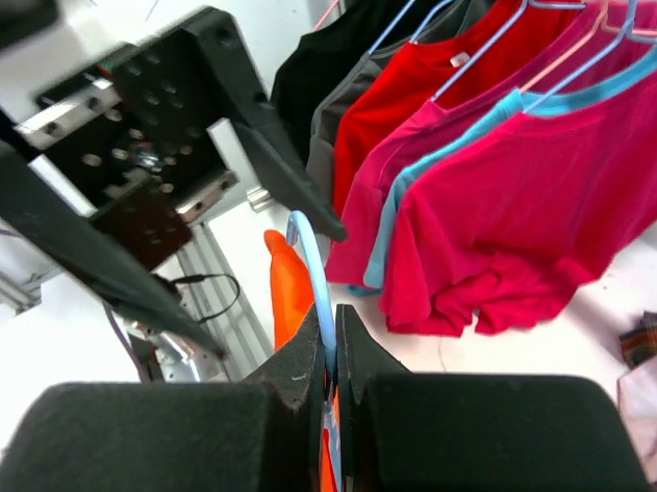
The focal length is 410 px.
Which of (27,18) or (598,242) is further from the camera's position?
(598,242)

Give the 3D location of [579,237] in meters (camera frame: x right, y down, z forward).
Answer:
(0.363, -0.012, 0.582)

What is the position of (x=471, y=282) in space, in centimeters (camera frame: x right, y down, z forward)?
(20.9, 5.3, 59.5)

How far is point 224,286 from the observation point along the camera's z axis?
2.517 feet

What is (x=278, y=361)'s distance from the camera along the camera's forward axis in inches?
3.61

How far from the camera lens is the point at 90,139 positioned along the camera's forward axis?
18.6 centimetres

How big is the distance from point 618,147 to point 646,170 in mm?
63

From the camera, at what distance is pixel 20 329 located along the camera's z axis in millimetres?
778

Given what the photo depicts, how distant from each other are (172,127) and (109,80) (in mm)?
33

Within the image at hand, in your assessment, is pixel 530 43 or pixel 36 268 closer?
pixel 530 43

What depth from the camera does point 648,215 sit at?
1.717 ft

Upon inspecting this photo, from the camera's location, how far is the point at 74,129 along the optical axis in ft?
0.59

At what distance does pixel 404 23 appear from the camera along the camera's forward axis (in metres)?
0.52

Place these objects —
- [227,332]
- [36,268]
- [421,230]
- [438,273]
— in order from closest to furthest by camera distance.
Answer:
[421,230]
[438,273]
[227,332]
[36,268]

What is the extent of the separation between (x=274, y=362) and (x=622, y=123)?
1.513ft

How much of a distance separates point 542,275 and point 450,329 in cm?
17.0

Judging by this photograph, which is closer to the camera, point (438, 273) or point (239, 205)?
point (438, 273)

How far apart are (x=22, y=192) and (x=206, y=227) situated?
738 millimetres

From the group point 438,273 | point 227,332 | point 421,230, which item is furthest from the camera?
point 227,332

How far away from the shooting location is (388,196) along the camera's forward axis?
0.44m

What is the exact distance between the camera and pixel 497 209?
18.48 inches

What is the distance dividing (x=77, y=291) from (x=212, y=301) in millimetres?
293

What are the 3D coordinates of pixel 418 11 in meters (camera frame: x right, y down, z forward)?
(0.114, -0.298, 0.518)
